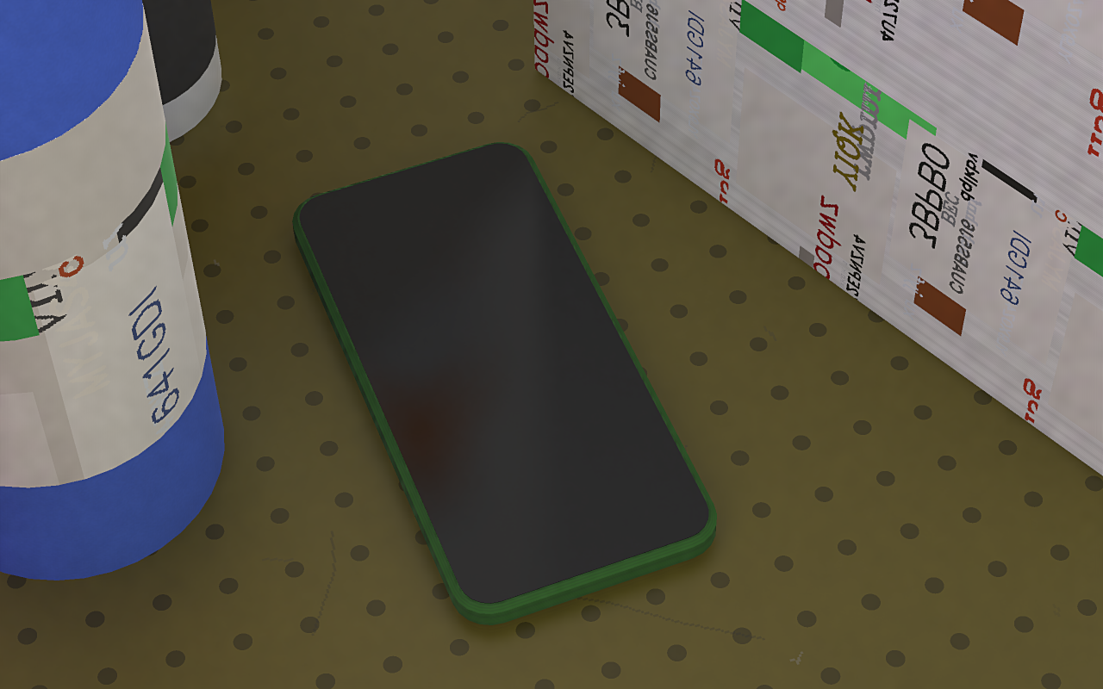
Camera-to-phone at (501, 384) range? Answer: 641 millimetres
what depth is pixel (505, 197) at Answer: 679 millimetres
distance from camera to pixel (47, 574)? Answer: 614 millimetres
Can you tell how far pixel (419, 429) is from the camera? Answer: 633 millimetres
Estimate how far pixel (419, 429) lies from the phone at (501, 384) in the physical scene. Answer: 25 millimetres
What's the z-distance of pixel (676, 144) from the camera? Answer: 686 millimetres
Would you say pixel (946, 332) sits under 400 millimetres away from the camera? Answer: no
